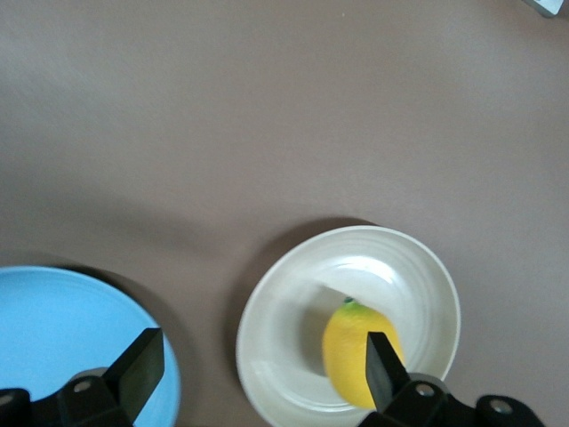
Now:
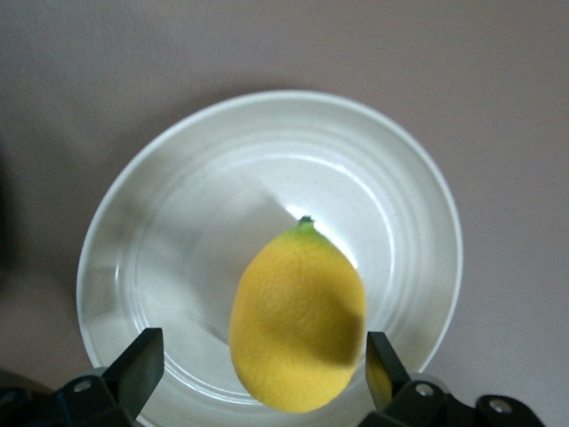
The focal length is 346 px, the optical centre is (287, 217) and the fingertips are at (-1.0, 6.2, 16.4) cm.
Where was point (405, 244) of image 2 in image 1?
[421, 296]
